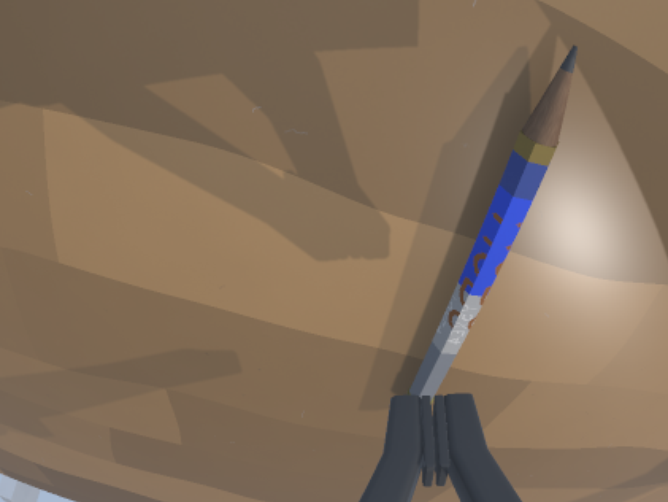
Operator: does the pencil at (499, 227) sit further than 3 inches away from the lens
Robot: Yep
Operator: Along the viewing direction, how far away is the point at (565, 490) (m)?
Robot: Looks like 0.255 metres.
